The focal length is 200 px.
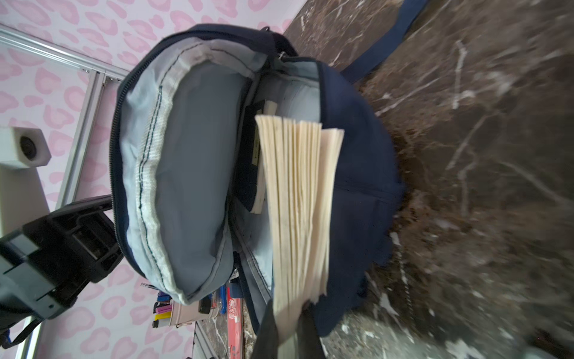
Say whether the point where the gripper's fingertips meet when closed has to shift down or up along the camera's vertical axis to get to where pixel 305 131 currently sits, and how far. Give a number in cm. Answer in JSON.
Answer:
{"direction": "up", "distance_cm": 6.8}

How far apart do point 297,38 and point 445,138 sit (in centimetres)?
34.3

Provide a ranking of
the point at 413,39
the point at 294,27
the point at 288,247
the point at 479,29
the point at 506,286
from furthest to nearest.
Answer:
1. the point at 294,27
2. the point at 413,39
3. the point at 479,29
4. the point at 506,286
5. the point at 288,247

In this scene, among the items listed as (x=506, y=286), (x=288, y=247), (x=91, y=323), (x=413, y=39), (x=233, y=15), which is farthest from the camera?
(x=91, y=323)

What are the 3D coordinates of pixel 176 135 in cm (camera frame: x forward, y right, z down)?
(14.5, -7.8, -3.0)

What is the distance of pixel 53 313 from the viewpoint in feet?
0.500

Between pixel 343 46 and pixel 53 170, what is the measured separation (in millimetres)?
795

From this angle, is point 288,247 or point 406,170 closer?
point 288,247

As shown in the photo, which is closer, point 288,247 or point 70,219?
point 288,247

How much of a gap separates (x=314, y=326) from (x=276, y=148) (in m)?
0.062

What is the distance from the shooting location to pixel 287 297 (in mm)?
79

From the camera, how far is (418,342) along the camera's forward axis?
160 millimetres

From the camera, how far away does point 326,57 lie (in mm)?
311

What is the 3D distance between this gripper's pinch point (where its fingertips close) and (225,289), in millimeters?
501

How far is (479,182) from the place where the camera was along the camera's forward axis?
0.473 ft

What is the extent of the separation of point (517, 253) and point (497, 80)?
0.112m

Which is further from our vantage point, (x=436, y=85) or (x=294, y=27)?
(x=294, y=27)

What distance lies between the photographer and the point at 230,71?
0.535 feet

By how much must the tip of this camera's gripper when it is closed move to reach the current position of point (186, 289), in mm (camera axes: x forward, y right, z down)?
(79, -84, 38)

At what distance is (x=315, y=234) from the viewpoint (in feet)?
0.275

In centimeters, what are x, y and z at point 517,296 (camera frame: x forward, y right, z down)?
(12.2, 14.2, 6.6)

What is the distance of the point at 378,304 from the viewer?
0.628 ft

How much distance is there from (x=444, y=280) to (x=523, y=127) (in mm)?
111

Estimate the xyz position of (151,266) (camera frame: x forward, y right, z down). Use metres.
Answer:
(0.159, -0.106, 0.064)

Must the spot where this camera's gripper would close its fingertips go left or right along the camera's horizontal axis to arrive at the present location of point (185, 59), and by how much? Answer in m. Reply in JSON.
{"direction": "left", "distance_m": 0.063}

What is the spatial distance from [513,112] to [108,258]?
13.18 inches

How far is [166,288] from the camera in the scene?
164mm
